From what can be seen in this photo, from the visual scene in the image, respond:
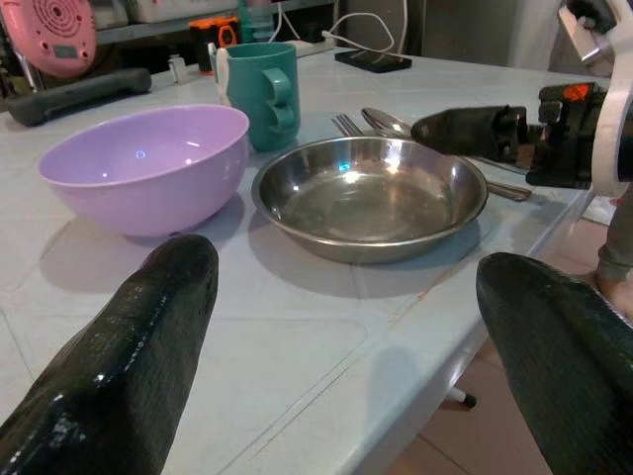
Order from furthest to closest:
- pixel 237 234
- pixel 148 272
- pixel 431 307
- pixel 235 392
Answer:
pixel 237 234 → pixel 431 307 → pixel 235 392 → pixel 148 272

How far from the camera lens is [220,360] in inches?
7.84

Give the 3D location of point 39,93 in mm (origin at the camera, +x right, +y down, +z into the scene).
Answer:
(-384, -197, 549)

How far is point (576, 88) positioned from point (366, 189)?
0.491 ft

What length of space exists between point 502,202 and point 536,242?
51mm

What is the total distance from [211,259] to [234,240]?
0.190m

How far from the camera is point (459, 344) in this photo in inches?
7.79

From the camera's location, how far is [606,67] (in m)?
0.219

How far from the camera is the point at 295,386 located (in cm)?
18.4

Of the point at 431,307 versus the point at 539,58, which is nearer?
the point at 431,307

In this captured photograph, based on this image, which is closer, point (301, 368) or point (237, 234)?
point (301, 368)

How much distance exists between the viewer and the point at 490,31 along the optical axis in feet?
2.991

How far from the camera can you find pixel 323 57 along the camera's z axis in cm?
79.2

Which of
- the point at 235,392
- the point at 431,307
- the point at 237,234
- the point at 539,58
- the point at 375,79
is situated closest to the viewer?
the point at 235,392

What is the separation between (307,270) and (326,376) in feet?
0.258

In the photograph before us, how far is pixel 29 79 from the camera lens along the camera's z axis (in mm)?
618

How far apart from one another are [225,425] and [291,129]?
0.877 ft

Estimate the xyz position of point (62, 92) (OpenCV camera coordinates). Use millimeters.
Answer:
(-360, -203, 563)

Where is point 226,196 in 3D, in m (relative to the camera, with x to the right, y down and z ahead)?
(-0.064, -0.028, 0.278)

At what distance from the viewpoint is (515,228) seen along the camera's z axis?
270 mm

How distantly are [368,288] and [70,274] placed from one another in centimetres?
19.7

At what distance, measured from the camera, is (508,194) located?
0.303m

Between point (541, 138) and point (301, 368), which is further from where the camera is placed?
point (541, 138)
